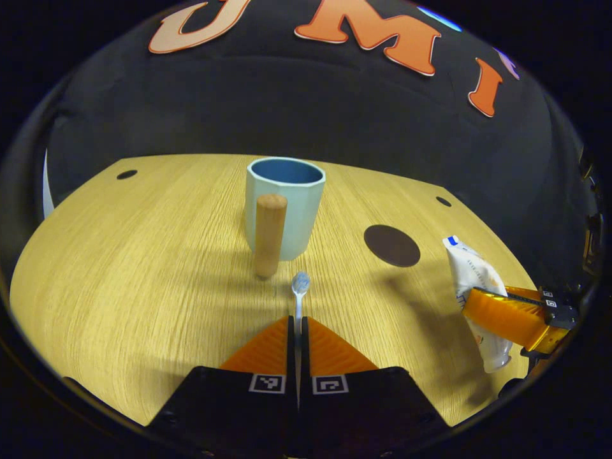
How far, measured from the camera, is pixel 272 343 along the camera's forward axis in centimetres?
10.0

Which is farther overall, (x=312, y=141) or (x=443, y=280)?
(x=312, y=141)

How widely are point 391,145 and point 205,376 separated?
619mm

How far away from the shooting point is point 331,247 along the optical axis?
25.0cm

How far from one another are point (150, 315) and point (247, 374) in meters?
0.13

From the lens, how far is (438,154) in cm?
48.6

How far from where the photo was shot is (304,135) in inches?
18.64

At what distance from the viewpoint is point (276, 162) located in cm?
21.1

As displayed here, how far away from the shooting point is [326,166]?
0.50 m

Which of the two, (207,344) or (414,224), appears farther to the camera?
(414,224)

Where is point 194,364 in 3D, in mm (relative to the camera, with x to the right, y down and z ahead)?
(-85, 120, 107)

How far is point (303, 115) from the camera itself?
42.8 cm

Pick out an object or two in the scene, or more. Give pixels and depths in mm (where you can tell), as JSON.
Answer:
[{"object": "toothpaste", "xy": [473, 280]}, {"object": "cup", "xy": [285, 208]}, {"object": "dark round coaster", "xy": [393, 246], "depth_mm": 271}, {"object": "desk", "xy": [145, 255], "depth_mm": 181}, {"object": "toothbrush", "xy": [299, 286]}]

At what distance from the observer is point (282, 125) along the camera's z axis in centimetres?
44.7

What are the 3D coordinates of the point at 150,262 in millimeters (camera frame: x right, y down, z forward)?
(-173, 41, 176)

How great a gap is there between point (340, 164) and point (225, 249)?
441 millimetres

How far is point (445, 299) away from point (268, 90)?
56.1 centimetres
